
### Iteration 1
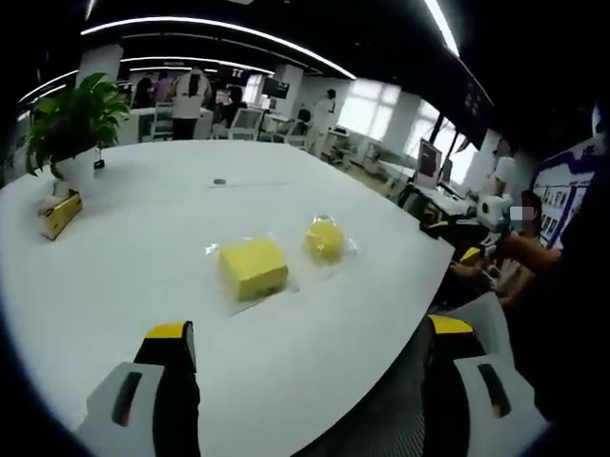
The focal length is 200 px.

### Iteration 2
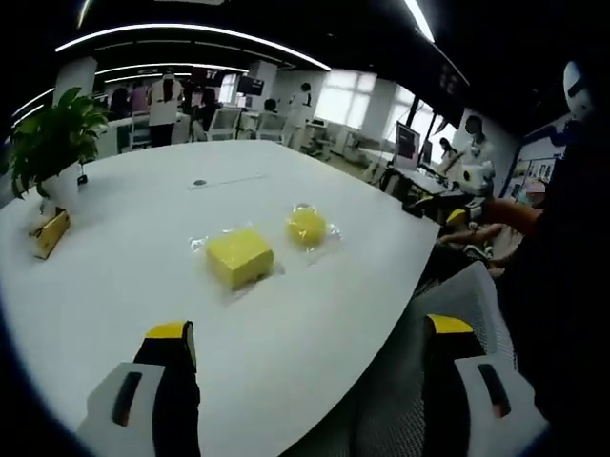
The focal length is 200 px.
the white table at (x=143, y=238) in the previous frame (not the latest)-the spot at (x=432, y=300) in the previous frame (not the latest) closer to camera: white table at (x=143, y=238) in the previous frame (not the latest)
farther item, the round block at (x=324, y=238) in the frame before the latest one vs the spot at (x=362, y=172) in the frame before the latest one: spot at (x=362, y=172) in the frame before the latest one
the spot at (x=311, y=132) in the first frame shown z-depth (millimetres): 3465
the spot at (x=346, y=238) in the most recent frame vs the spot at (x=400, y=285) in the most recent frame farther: spot at (x=346, y=238) in the most recent frame
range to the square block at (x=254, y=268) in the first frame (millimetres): 269
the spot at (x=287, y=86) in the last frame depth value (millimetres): 5323
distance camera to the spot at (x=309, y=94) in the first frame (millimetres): 5558
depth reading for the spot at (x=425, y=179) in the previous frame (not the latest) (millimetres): 907
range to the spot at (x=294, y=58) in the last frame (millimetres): 4342
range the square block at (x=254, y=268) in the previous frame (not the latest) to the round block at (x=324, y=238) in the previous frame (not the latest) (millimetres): 165
